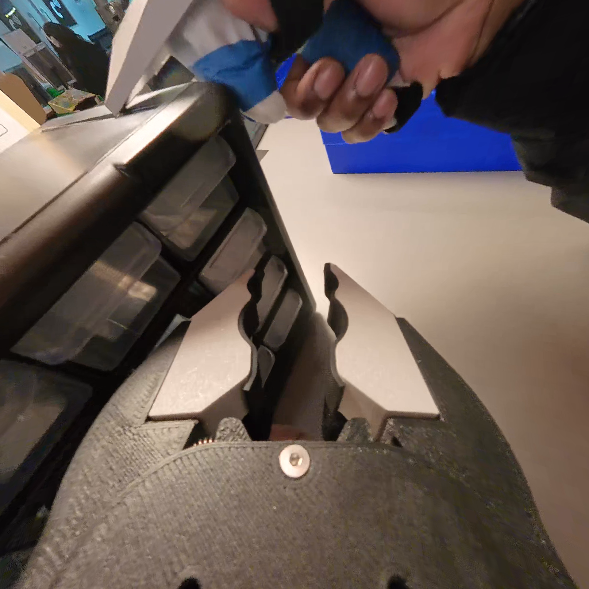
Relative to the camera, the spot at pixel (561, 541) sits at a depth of 14.7 cm.
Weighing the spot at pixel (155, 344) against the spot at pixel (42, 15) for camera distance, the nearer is the spot at pixel (155, 344).
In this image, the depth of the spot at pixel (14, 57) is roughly 261.6 cm.
